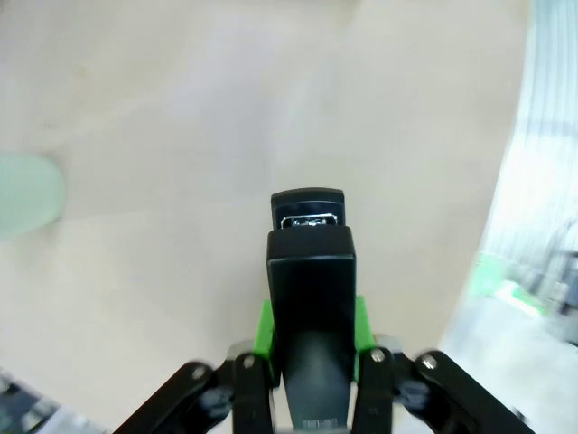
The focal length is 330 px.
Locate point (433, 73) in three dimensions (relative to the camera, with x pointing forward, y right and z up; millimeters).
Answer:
(249, 126, 131)

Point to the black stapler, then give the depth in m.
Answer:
(311,280), 0.104 m

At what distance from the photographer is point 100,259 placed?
26.4cm

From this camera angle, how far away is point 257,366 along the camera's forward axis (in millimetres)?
99

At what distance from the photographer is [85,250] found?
0.859 feet

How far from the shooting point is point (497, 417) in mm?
66

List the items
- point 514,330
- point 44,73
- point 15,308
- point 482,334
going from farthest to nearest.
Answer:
point 482,334
point 514,330
point 15,308
point 44,73

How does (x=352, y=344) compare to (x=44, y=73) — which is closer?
(x=352, y=344)

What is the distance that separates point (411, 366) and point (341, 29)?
0.837ft

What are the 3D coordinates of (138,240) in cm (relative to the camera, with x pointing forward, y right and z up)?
(26.3, -13.1, -1.6)

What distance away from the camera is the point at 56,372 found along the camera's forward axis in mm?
280

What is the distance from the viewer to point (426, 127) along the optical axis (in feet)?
0.84

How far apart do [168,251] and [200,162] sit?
3.16 inches

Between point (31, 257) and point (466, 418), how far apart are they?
1.205ft

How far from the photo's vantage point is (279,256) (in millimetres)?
104

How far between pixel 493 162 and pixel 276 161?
0.20m

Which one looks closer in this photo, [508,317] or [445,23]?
[445,23]

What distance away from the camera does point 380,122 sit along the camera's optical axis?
0.838 ft
